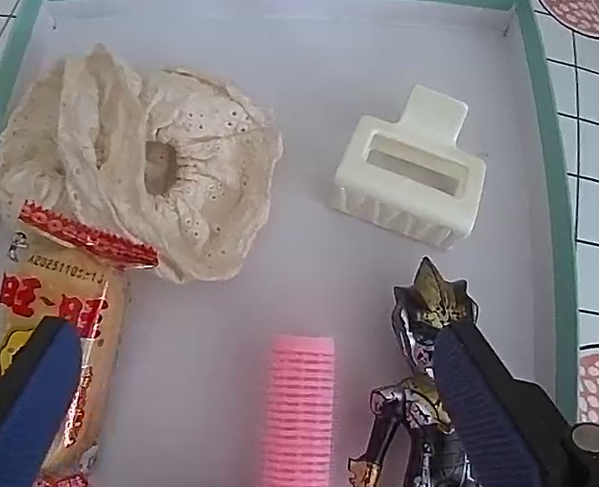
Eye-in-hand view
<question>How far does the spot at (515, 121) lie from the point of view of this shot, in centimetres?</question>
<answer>21.8 centimetres</answer>
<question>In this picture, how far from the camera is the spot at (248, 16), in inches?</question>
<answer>9.6 inches</answer>
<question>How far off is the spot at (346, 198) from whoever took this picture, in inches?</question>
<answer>8.1 inches</answer>
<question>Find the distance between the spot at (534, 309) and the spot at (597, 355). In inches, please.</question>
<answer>1.7 inches</answer>
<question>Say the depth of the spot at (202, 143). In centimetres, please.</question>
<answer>19.3 centimetres</answer>
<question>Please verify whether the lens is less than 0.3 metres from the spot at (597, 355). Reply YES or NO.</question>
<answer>YES</answer>
